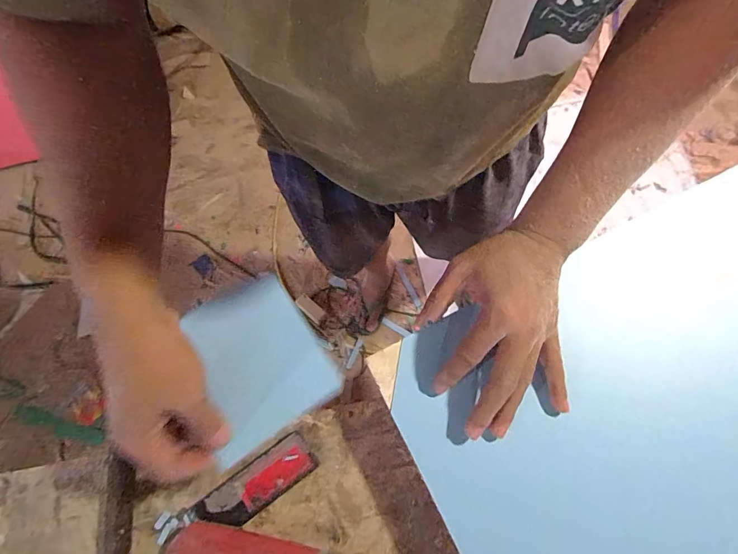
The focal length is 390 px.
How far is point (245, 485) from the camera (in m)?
0.375
